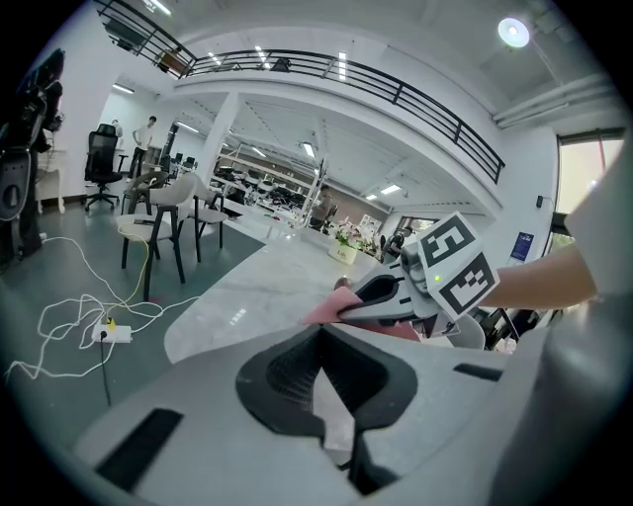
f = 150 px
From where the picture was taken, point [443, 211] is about 3.35 metres away.
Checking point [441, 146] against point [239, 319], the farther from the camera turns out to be point [441, 146].
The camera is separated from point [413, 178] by 3.06 metres.
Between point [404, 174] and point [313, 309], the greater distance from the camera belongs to point [404, 174].
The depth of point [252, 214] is 2.71 metres.
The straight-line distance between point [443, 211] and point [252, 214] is 4.80 metres.
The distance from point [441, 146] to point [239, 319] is 3.10 metres.
